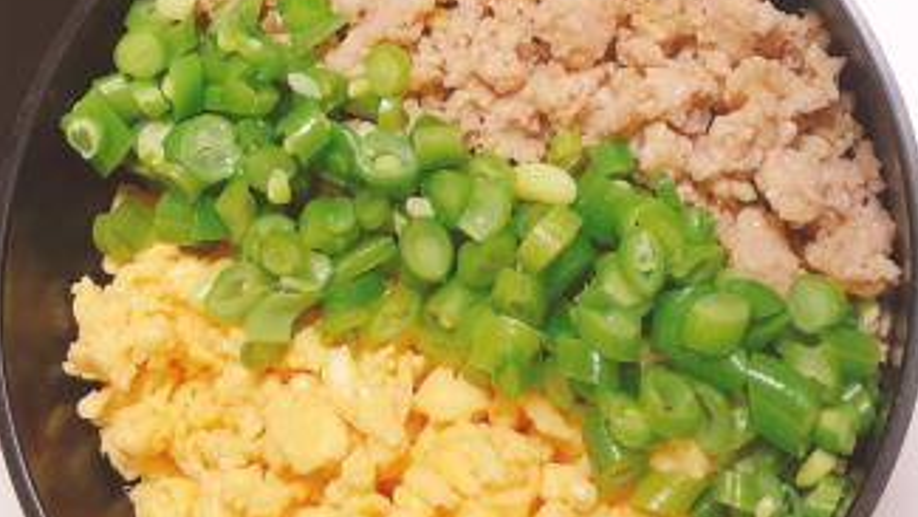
The camera is separated from the surface at (775, 66) by 320 millimeters.
As far as I can tell, the food in bowl at (481, 283) is 312 millimeters from the camera.
The distance between the lens and the yellow scrambled egg at (388, 512) is 303 millimeters.
The cooked minced chicken at (605, 46) appears at a camera distance of 323 millimeters.
The surface at (851, 213) lies at roughly 314 millimeters from the camera.
The z-distance from the camera to the green vegetable topping at (478, 264) is 309 millimeters.
The surface at (478, 94) lies at roughly 325 millimeters from the camera.
